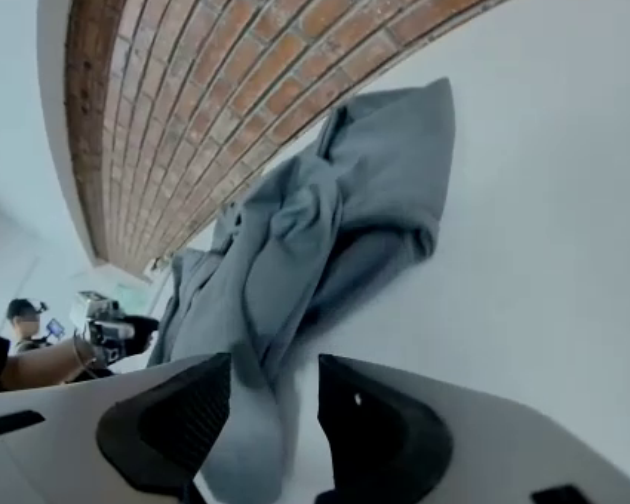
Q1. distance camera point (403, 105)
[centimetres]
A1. 20.3

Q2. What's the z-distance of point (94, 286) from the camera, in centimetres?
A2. 181.8

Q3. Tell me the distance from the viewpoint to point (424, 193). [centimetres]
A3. 14.1

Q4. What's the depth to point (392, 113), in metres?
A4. 0.212

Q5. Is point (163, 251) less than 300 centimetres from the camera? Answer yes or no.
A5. Yes.

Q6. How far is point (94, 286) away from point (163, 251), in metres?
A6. 1.689

